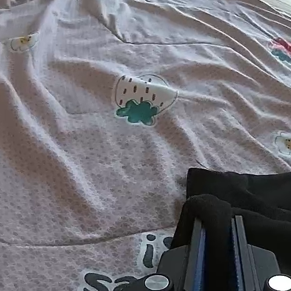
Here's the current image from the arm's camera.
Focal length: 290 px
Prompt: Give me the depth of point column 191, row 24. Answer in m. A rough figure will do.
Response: It's 0.38 metres away.

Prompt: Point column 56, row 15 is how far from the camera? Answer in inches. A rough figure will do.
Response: Roughly 13 inches.

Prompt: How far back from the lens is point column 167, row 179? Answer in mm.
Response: Roughly 213 millimetres.

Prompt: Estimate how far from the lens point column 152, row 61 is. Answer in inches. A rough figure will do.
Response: Around 12 inches.

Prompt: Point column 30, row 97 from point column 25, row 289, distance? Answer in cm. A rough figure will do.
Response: My estimate is 16 centimetres.

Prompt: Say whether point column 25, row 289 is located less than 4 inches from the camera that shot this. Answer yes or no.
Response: no

